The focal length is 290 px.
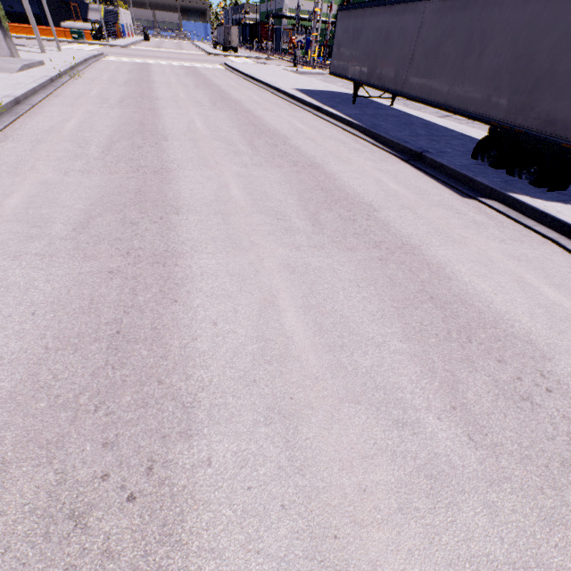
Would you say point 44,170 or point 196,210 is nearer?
point 196,210

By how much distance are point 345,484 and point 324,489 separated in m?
0.16

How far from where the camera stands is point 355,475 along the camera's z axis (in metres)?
2.12

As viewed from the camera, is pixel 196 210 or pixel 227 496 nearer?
pixel 227 496

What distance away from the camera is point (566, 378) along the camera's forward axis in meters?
2.94

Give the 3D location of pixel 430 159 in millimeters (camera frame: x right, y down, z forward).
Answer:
(4086, -3558, 8047)

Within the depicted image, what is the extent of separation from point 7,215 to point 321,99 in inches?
587

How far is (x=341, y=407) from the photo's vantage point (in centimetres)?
251

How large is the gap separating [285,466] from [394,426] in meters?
0.98

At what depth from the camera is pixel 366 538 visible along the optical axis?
6.07 ft

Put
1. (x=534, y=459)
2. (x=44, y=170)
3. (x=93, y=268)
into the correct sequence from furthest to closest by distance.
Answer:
1. (x=44, y=170)
2. (x=93, y=268)
3. (x=534, y=459)

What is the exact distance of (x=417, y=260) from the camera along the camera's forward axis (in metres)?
4.43

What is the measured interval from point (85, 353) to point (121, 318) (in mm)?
482

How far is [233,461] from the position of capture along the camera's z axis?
2123 mm

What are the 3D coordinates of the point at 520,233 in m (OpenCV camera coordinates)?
(4.47, -0.99, 5.43)

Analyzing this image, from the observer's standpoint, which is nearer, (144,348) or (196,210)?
(144,348)

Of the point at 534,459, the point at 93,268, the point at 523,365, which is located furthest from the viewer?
the point at 93,268

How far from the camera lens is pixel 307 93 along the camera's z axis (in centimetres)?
1634

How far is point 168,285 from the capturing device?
353 centimetres

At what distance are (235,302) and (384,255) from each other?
2462 millimetres

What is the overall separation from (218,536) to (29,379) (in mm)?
2066

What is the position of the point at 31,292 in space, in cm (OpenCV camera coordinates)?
(-291, 8, 327)

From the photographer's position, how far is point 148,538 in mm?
1767
